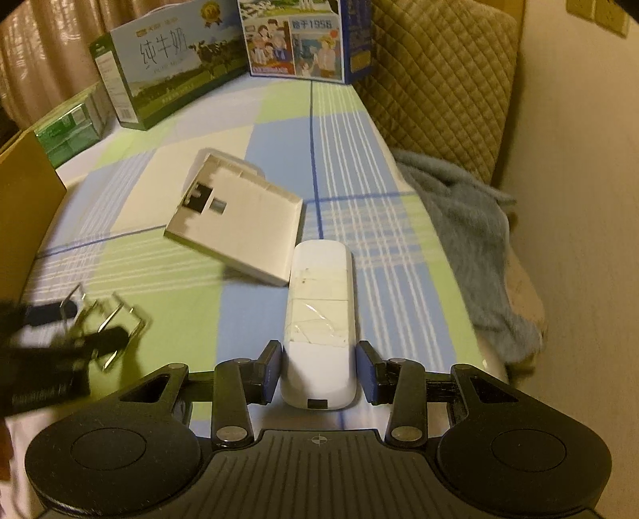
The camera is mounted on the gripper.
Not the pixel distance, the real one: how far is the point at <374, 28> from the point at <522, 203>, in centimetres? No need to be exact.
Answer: 57 cm
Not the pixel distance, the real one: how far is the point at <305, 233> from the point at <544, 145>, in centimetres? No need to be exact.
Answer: 66 cm
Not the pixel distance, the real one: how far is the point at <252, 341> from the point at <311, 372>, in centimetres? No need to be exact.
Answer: 6 cm
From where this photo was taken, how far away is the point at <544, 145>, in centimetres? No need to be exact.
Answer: 51 cm
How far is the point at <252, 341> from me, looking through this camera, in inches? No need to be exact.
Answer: 7 in
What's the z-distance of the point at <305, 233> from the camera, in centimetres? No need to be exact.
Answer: 24 cm
